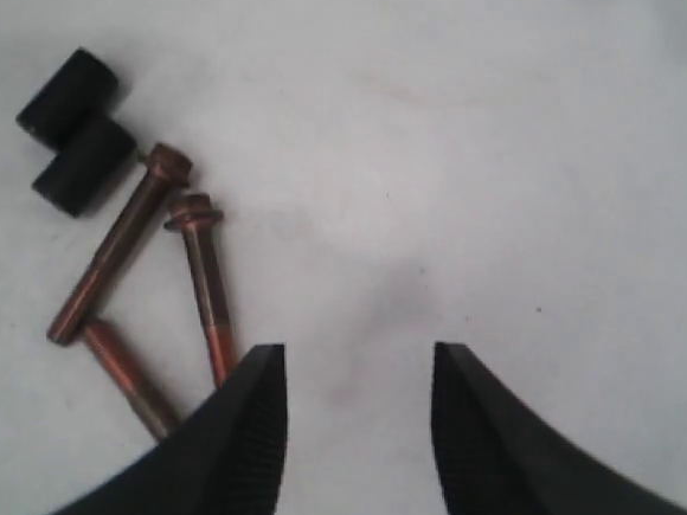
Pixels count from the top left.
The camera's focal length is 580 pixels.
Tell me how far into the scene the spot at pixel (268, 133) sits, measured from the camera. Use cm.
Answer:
23.1 cm
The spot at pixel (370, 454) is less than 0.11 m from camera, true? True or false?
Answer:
False
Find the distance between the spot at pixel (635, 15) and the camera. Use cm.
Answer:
25.9 cm
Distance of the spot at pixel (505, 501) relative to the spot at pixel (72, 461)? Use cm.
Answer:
17.3 cm
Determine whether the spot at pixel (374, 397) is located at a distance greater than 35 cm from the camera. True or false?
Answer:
False
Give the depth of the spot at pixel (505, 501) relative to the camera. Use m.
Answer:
0.073 m
